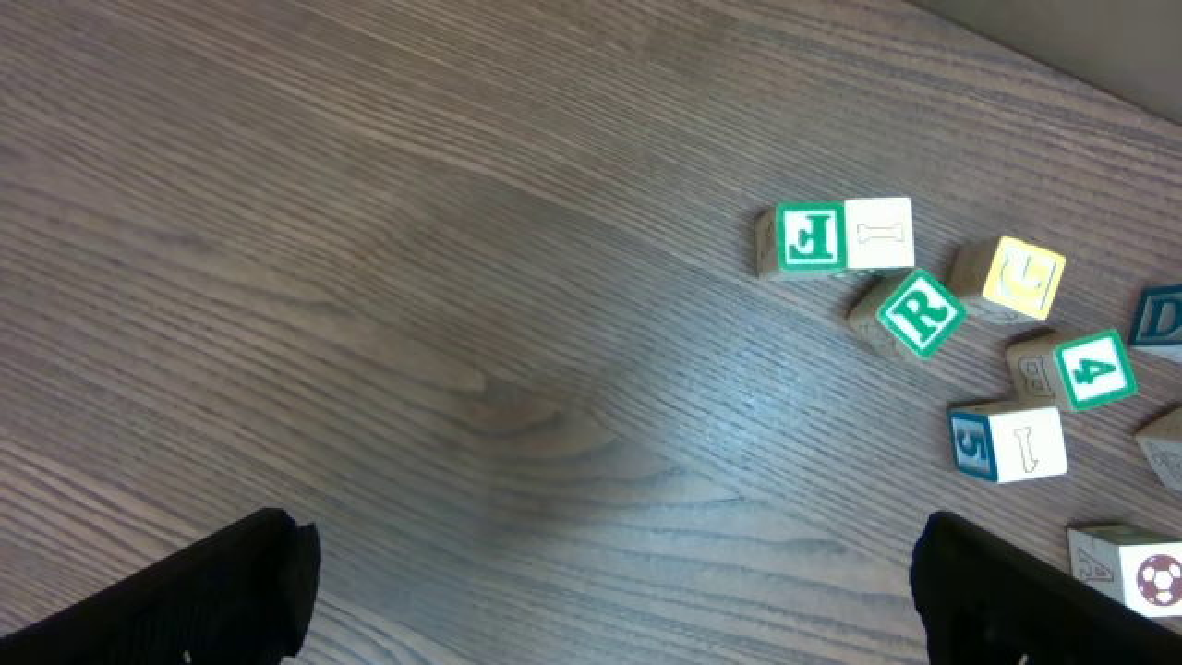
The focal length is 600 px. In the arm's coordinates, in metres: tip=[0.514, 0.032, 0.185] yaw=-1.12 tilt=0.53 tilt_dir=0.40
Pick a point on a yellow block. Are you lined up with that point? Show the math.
Yellow block: at (1022, 278)
Where the gripper would land: (578, 433)
Error right in the image ≈ 0.189 m
Error up in the image ≈ 0.071 m
Image right, in the arm's axes = (cos(yaw), sin(yaw)) = (cos(-1.12), sin(-1.12)) = (0.436, -0.900)
Image up, in the arm's axes = (-sin(yaw), cos(yaw)) = (0.900, 0.436)
Move = error right × image right + error up × image up = 0.189 × (0.436, -0.900) + 0.071 × (0.900, 0.436) = (0.146, -0.139) m
New position = tip + move = (0.514, 0.032) + (0.146, -0.139) = (0.660, -0.107) m
Distance to move = √(0.146² + (-0.139)²) = 0.202 m
Lined up (within 0.02 m)? 0.202 ≥ 0.02, so no
